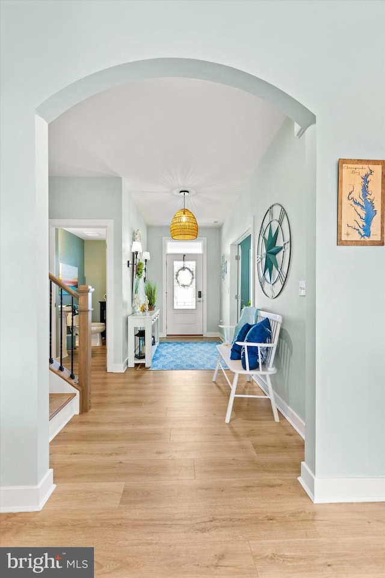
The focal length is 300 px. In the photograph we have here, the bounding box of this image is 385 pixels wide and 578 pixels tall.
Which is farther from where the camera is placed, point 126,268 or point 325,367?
point 126,268

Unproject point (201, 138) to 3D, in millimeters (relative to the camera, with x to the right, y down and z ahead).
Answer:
(90, -1552, 3133)

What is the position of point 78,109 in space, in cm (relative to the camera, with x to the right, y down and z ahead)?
(-97, -152, 259)

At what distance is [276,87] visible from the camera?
1.59m

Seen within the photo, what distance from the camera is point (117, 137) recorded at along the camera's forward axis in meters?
3.10

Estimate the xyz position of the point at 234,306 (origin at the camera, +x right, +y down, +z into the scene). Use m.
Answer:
(0.79, 0.32, 5.67)

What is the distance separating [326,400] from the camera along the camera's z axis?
63.6 inches

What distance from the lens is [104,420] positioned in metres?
2.65

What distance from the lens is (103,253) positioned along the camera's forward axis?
7406 mm

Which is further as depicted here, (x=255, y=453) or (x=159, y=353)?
(x=159, y=353)

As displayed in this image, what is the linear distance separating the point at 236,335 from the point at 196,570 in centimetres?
234

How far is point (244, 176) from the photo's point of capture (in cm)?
410

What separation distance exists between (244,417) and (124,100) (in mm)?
2860

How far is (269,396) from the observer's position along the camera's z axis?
2859 millimetres

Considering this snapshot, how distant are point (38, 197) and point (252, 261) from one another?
9.13ft

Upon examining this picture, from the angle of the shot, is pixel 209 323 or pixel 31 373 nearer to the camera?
pixel 31 373

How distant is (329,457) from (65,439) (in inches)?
72.7

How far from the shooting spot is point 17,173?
1.54 metres

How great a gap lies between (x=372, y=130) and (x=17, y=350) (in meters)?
2.18

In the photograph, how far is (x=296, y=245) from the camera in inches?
98.1

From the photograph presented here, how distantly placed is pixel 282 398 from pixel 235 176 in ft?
9.33

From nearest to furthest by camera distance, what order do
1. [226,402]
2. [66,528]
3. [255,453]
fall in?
1. [66,528]
2. [255,453]
3. [226,402]

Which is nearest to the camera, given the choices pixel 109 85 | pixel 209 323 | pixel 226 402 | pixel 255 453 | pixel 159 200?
pixel 109 85
